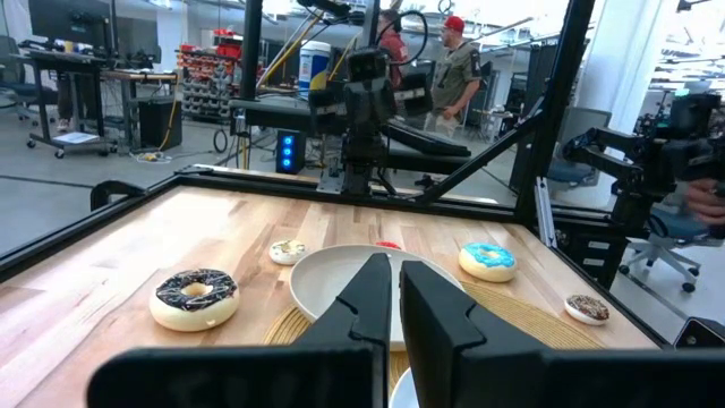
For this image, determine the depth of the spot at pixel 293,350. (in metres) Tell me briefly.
Its depth is about 0.034 metres.
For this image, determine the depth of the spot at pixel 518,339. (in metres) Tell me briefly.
Its depth is about 0.062 metres.
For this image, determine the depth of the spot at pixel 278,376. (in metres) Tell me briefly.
Its depth is about 0.036 metres.
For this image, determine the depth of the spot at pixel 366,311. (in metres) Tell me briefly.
Its depth is about 0.070 metres.
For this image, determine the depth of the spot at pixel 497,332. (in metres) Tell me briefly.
Its depth is about 0.064 metres.
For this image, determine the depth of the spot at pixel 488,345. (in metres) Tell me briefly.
Its depth is about 0.059 metres.
